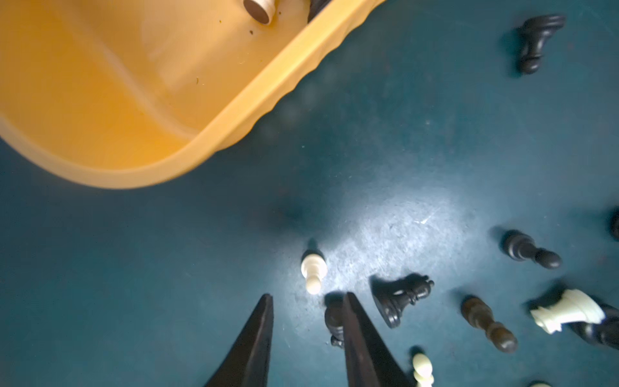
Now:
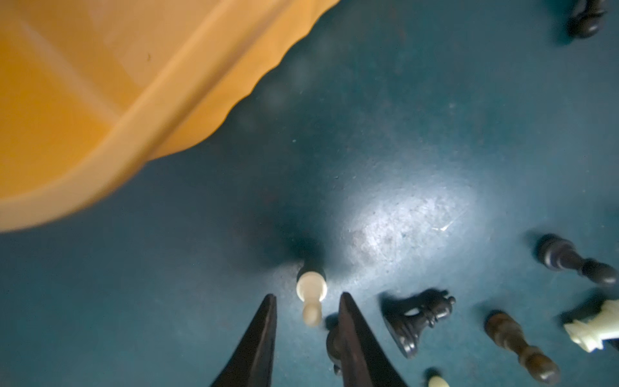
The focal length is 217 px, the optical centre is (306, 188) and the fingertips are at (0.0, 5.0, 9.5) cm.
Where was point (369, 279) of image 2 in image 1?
[362, 263]
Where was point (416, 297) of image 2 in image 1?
[401, 280]
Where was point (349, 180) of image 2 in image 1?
[346, 179]
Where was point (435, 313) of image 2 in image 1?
[416, 293]
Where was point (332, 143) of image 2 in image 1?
[333, 149]
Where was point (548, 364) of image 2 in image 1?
[507, 335]
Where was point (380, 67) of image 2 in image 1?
[371, 92]
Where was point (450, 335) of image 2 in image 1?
[431, 316]
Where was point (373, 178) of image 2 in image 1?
[365, 178]
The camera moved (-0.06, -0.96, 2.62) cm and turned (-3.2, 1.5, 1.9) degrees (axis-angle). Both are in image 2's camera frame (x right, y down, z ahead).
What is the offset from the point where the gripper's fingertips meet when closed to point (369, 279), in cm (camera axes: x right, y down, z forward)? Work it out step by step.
Same point in image 1: (362, 263)
Lens distortion: small
Without the rotation = (362, 263) rotated by (3.2, -1.5, -1.9) degrees = (357, 247)
Disparity in y = 247 - 279 = -32 px
Pixels from centre = 247 - 188 = 59 px
Depth = (focal length * move down - pixels from centre * move ahead) / disparity = (217 * (-0.96) - 59 * 2.62) / (-32) = (-208.32 - 154.58) / (-32) = -362.9 / (-32) = 11.3 cm
Right of the camera ≈ 3.3 cm
Down from the camera ≈ 4.4 cm
Offset = (right, down, depth) - fingertips = (3.3, 4.4, 11.3) - (0.0, 5.0, 9.5) = (3.3, -0.6, 1.8) cm
Between the fingers? no
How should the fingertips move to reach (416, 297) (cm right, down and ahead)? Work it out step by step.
Same point in image 1: (401, 280)
Lens distortion: small
Without the rotation = (401, 280) rotated by (3.2, -1.5, -1.9) degrees = (395, 262)
Disparity in y = 262 - 297 = -35 px
Pixels from centre = 262 - 188 = 74 px
Depth = (focal length * move down - pixels from centre * move ahead) / disparity = (217 * (-0.96) - 74 * 2.62) / (-35) = (-208.32 - 193.88) / (-35) = -402.2 / (-35) = 11.5 cm
Right of the camera ≈ 5.8 cm
Down from the camera ≈ 5.4 cm
Offset = (right, down, depth) - fingertips = (5.8, 5.4, 11.5) - (0.0, 5.0, 9.5) = (5.8, 0.4, 2.0) cm
Between the fingers? no
